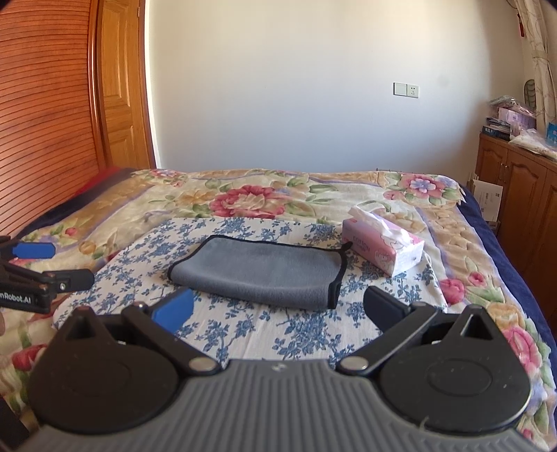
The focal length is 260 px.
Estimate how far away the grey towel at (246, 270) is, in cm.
46.5
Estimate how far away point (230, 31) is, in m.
1.417
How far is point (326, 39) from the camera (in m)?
1.328
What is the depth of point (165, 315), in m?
0.095
